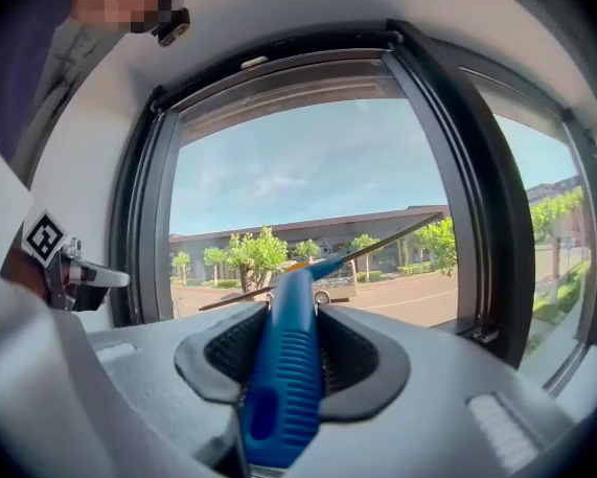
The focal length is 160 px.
**which of the spot at pixel (x=179, y=131) and the spot at pixel (x=350, y=120) does the camera see from farther away
[1] the spot at pixel (x=350, y=120)
[2] the spot at pixel (x=179, y=131)**
[2] the spot at pixel (x=179, y=131)

**which of the spot at pixel (x=417, y=148) and the spot at pixel (x=207, y=196) does the camera see from farther away
[1] the spot at pixel (x=207, y=196)
[2] the spot at pixel (x=417, y=148)**
[1] the spot at pixel (x=207, y=196)

**which of the spot at pixel (x=288, y=335) and the spot at pixel (x=146, y=232) does the camera see from farther away
[1] the spot at pixel (x=288, y=335)
[2] the spot at pixel (x=146, y=232)**
[2] the spot at pixel (x=146, y=232)

